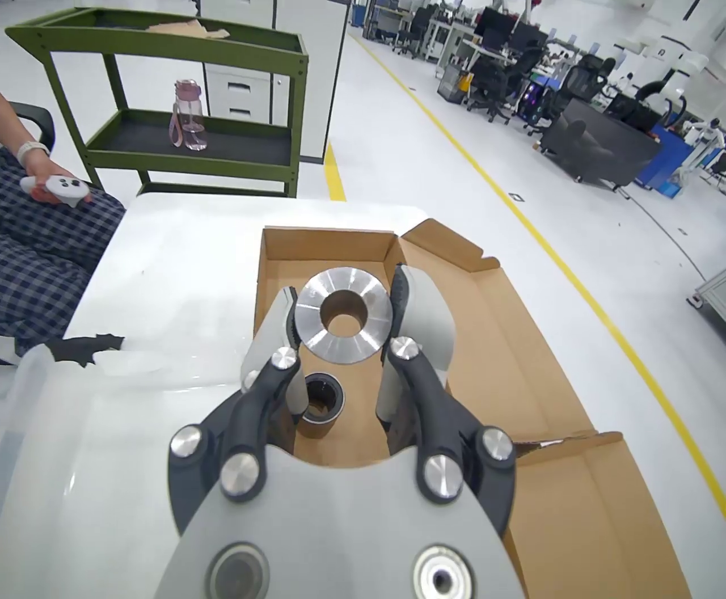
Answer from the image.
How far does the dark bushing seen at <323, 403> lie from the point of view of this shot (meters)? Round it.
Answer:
That's 0.29 m.
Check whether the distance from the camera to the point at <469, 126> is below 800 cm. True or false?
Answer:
True
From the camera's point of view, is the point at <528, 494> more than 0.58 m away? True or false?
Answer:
False
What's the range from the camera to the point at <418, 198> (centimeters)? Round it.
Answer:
I'd say 184 cm.
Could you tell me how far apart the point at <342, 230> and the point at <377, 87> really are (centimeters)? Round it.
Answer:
About 377 cm, straight-line.
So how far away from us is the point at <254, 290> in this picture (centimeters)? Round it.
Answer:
Depth: 42 cm.
